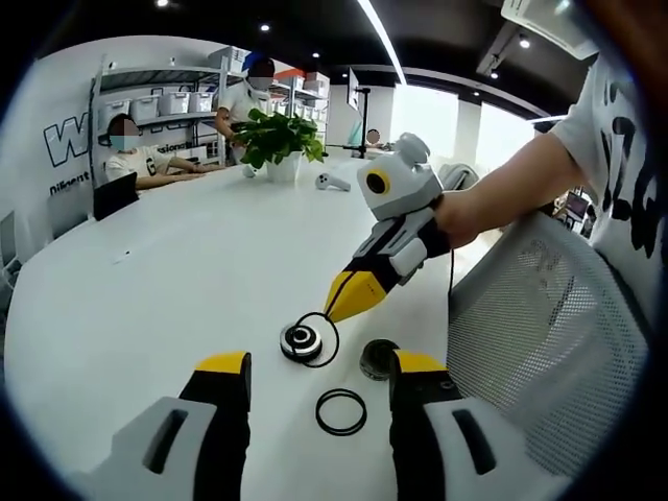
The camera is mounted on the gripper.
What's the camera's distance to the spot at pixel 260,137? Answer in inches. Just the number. 27.5
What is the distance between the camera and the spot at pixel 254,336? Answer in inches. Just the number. 8.8
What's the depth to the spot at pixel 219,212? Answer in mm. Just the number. 532
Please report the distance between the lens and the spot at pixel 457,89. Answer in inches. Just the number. 131.8
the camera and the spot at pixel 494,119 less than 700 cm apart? yes
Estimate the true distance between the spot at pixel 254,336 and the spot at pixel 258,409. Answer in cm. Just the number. 8.7
